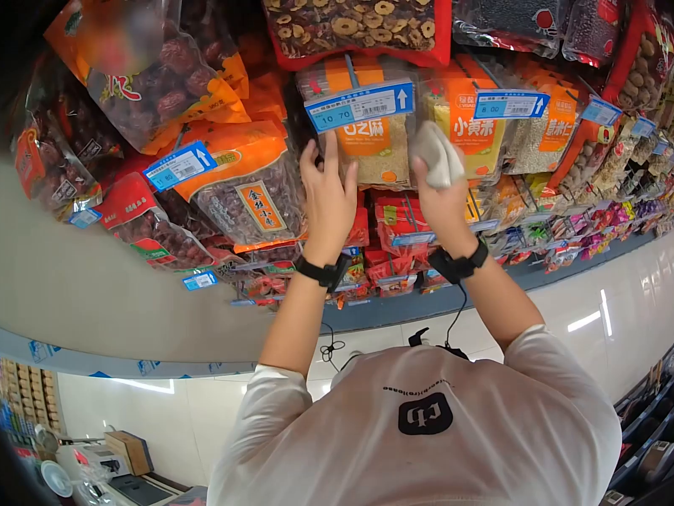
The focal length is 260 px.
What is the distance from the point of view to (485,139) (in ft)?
1.064

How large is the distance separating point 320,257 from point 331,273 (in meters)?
0.037

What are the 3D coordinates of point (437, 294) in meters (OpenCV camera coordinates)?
(0.563, 0.233, 1.361)

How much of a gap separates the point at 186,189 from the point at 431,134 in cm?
38.6

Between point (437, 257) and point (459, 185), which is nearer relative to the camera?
point (459, 185)

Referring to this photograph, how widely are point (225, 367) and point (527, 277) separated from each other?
1563 millimetres

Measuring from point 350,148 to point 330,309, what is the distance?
113.7cm

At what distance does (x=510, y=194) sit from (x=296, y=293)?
24.41 inches

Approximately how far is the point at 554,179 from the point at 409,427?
1.982 feet

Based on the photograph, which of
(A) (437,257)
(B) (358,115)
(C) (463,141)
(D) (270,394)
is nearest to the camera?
(B) (358,115)

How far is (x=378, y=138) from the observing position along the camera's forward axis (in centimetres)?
33.5

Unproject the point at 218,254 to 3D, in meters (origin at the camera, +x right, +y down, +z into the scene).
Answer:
(-0.335, 0.006, 0.678)

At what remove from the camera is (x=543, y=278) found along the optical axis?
1.155 meters

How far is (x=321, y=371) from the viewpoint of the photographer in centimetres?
137.3

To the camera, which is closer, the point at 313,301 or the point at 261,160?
the point at 261,160

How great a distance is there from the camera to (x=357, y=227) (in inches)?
25.30

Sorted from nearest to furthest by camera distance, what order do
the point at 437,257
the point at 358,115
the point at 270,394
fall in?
the point at 358,115 < the point at 270,394 < the point at 437,257

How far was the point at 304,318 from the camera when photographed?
0.377 meters

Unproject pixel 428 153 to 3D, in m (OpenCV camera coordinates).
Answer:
(0.124, -0.137, 0.322)

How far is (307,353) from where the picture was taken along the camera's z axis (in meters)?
0.391

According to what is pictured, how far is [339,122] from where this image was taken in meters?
0.232

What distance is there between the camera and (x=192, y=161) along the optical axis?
239 mm

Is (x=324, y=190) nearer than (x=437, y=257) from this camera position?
Yes
